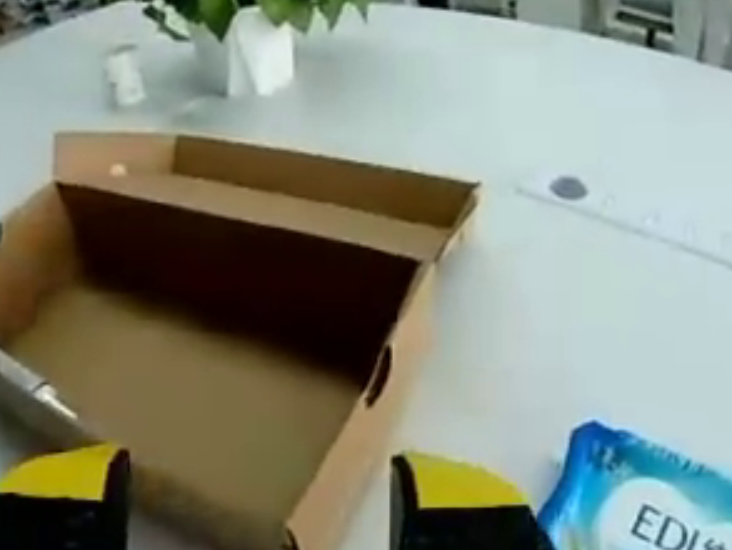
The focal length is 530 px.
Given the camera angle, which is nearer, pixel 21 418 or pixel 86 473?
pixel 86 473

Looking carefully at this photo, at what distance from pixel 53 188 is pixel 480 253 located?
1.103 feet

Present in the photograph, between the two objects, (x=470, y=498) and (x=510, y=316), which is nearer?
(x=470, y=498)

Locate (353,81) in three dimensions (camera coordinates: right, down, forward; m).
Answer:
(-0.012, -0.272, 0.713)

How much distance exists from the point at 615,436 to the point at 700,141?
19.29 inches

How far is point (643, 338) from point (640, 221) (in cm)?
14.7

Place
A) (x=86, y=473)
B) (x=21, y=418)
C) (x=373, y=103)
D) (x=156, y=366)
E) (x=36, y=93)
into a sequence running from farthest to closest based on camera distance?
(x=36, y=93), (x=373, y=103), (x=156, y=366), (x=21, y=418), (x=86, y=473)

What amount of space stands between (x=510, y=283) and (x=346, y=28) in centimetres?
74.4

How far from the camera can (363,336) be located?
317 mm

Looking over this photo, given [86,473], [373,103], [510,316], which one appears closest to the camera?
[86,473]

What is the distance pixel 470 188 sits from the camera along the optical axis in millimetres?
405

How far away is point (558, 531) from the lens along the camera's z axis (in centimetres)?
20.1

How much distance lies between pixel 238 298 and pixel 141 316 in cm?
8.1

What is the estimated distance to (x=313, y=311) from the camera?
0.323m

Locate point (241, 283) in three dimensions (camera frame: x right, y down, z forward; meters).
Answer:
(-0.080, 0.006, 0.335)

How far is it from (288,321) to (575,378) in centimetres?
19.0

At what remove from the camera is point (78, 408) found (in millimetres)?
294

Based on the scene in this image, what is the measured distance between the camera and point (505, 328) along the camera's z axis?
1.161ft

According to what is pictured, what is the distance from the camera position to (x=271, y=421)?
0.297 meters

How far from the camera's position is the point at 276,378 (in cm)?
32.1

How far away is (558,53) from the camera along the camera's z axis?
2.619 feet

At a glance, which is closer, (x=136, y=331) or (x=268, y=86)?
(x=136, y=331)

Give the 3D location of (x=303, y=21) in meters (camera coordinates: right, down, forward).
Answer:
(-0.070, -0.319, 0.610)
